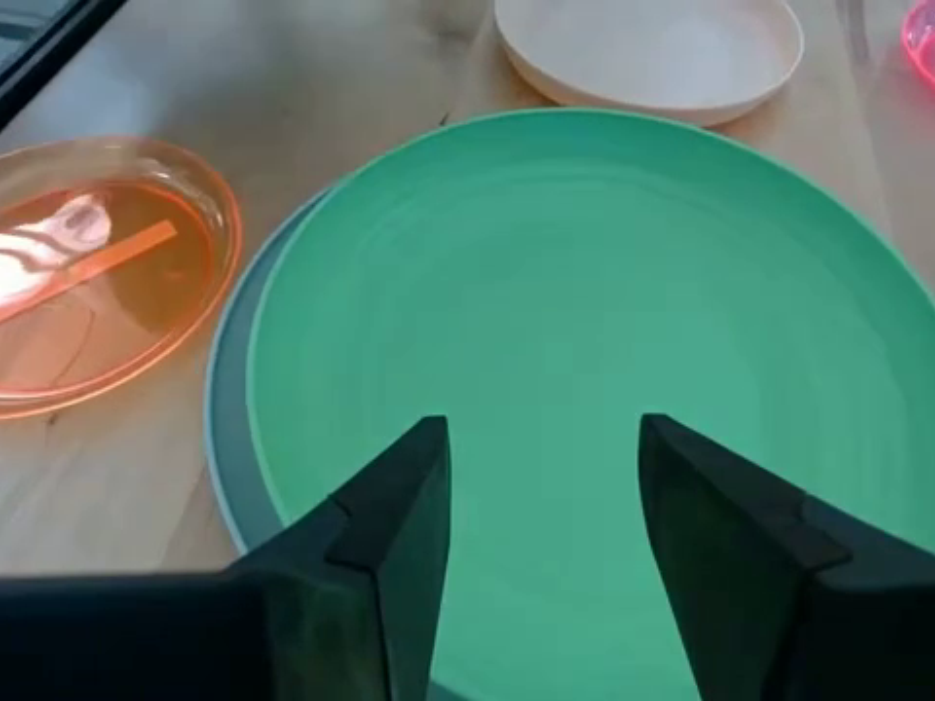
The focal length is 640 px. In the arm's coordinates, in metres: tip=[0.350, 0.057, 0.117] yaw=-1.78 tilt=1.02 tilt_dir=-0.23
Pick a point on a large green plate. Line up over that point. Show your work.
Large green plate: pixel (571, 271)
Spot straight below the gripper: (502, 626)
Offset right in the image ≈ 0.033 m
Offset up in the image ≈ 0.144 m
Image right, in the arm's axes = (cos(yaw), sin(yaw)) = (cos(-1.78), sin(-1.78)) = (-0.208, -0.978)
Image up, in the arm's axes = (-sin(yaw), cos(yaw)) = (0.978, -0.208)
Move = offset right * image right + offset up * image up = 0.033 * (-0.208, -0.978) + 0.144 * (0.978, -0.208) = (0.134, -0.062) m
New position = tip + move = (0.350, 0.057) + (0.134, -0.062) = (0.484, -0.005) m
Distance to move = sqrt(0.134^2 + (-0.062)^2) = 0.148 m
Already lined up (within 0.02 m)? 0.148 >= 0.02, so no
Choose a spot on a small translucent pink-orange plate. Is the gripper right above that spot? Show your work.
Small translucent pink-orange plate: pixel (43, 273)
Spot straight below the gripper: (502, 626)
Offset right in the image ≈ -0.198 m
Offset up in the image ≈ 0.145 m
Image right, in the arm's axes = (cos(yaw), sin(yaw)) = (cos(-1.78), sin(-1.78)) = (-0.208, -0.978)
Image up, in the arm's axes = (-sin(yaw), cos(yaw)) = (0.978, -0.208)
Move = offset right * image right + offset up * image up = -0.198 * (-0.208, -0.978) + 0.145 * (0.978, -0.208) = (0.183, 0.163) m
New position = tip + move = (0.350, 0.057) + (0.183, 0.163) = (0.533, 0.220) m
Distance to move = sqrt(0.183^2 + 0.163^2) = 0.245 m
Lined up (within 0.02 m)? 0.245 >= 0.02, so no
